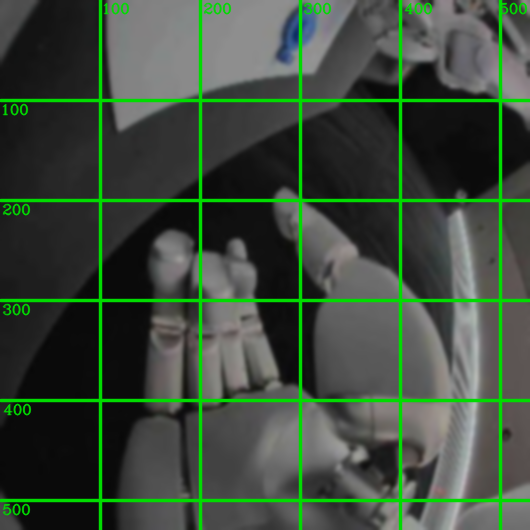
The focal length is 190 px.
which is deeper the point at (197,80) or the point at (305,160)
The farther one is the point at (305,160).
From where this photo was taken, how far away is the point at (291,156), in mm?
About 1040mm.
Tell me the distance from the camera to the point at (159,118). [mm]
The depth is 173mm.
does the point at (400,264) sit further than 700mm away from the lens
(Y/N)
Y
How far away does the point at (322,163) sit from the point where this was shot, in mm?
Close to 1129mm.
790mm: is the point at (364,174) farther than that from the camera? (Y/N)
Y
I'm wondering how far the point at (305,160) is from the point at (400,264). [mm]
Looks like 883mm.
